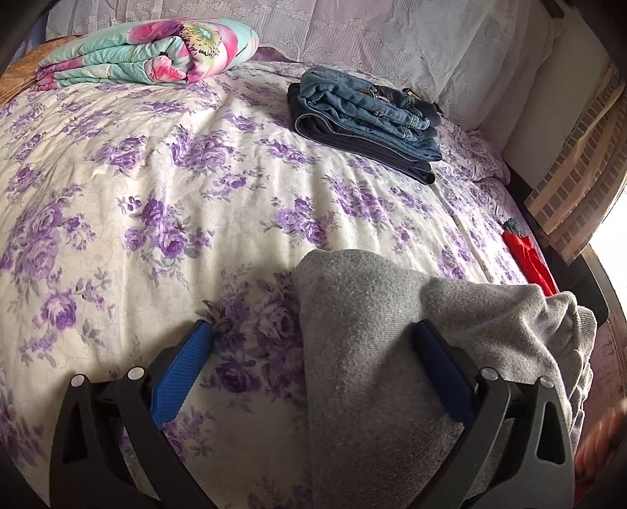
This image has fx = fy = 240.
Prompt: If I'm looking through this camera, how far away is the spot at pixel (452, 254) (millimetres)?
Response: about 228 millimetres

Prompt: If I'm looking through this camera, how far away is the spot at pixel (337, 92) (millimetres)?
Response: about 266 millimetres

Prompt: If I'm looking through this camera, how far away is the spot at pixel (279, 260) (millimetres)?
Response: about 140 millimetres

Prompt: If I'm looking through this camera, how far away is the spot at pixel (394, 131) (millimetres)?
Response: about 307 millimetres

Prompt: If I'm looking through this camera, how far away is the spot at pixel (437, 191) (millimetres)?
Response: about 366 millimetres

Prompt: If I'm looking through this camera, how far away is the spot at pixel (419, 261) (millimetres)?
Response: about 199 millimetres

